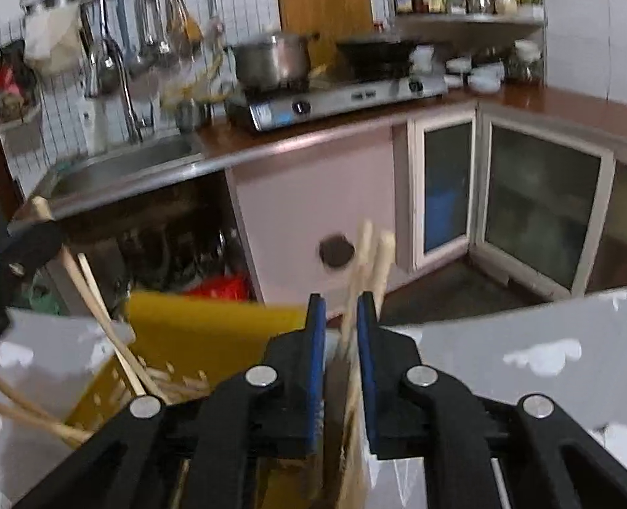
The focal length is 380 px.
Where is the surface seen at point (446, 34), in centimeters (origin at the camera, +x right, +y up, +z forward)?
(63.9, 105.2, 153.2)

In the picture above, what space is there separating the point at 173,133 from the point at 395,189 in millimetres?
808

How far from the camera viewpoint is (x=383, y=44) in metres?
1.106

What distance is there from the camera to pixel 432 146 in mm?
1201

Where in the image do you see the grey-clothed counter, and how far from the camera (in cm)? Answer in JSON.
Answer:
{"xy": [614, 354], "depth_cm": 27.0}

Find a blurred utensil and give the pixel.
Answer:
(337, 390)

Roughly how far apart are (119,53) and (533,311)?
1.302 m

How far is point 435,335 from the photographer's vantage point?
34.8 centimetres

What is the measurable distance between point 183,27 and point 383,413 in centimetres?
141.4

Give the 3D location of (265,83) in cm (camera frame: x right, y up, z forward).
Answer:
(-15.1, 51.4, 106.4)

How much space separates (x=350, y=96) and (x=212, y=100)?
0.535 m

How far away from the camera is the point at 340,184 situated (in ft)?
3.833

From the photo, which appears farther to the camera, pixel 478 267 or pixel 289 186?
pixel 478 267

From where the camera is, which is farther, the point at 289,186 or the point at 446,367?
the point at 289,186

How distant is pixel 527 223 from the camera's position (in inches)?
48.31

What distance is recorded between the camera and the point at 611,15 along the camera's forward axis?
92.5 cm

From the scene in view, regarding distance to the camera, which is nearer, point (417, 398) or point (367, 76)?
point (417, 398)

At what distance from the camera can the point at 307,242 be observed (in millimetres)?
1208

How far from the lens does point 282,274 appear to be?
1.212 m
